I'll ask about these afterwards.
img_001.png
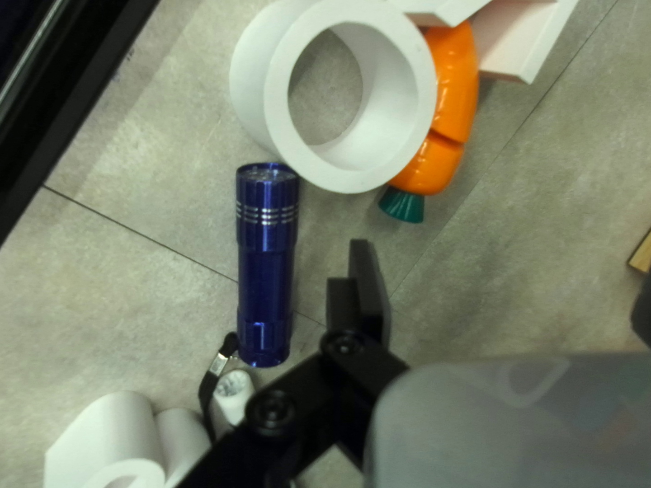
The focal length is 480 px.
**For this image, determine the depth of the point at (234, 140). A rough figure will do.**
about 19 cm

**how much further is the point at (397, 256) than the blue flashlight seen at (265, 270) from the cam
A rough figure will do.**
about 6 cm

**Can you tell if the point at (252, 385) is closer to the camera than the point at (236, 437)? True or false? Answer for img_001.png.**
false

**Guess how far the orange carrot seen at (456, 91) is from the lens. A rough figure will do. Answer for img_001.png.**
about 19 cm

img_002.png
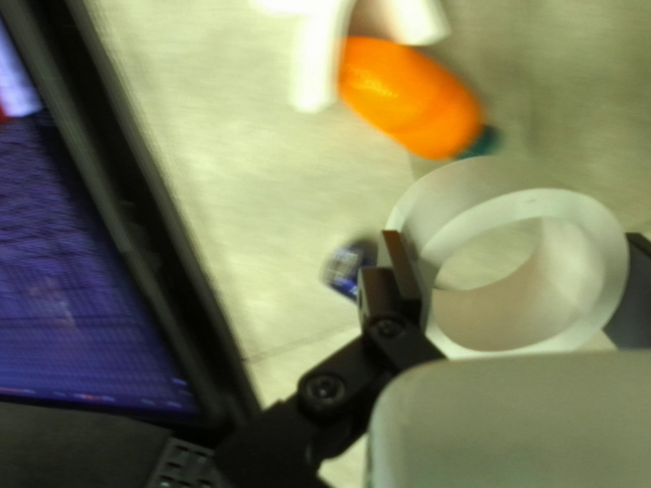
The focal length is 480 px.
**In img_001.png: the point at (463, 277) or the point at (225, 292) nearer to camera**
the point at (225, 292)

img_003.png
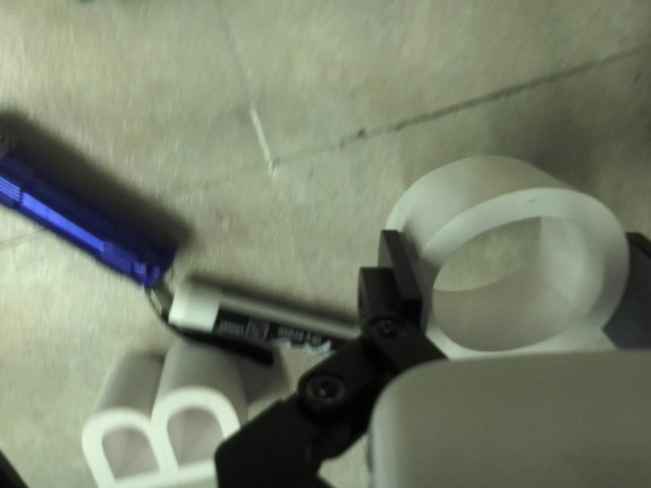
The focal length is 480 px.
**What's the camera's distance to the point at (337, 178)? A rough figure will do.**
about 21 cm

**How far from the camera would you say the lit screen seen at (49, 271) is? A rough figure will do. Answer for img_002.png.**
about 23 cm

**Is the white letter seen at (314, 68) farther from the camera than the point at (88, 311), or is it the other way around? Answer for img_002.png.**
the point at (88, 311)

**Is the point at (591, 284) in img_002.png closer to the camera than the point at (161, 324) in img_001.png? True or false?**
true

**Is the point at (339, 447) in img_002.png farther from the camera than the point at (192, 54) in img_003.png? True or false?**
false

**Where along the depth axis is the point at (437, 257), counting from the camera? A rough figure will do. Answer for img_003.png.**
about 14 cm

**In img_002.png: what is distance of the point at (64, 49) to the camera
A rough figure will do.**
about 19 cm

